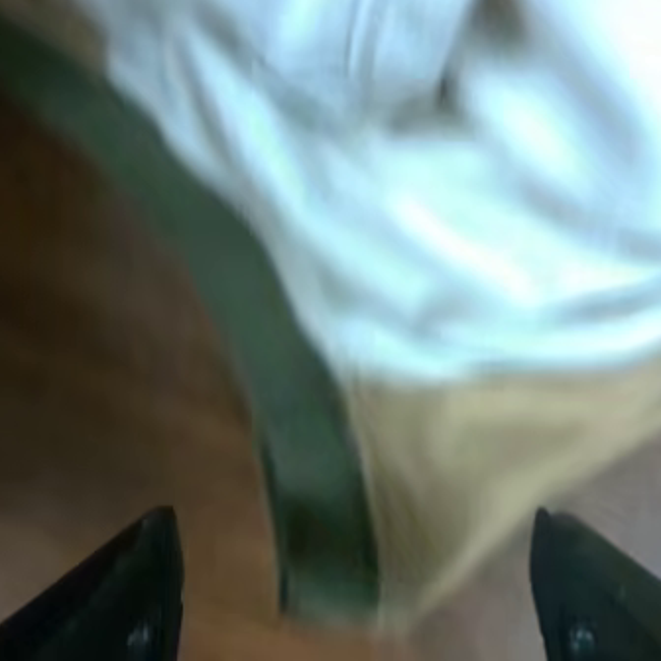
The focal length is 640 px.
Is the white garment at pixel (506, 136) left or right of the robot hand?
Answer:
right
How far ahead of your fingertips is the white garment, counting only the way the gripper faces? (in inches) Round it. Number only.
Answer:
2
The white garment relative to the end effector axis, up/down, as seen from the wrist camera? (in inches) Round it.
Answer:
2 up
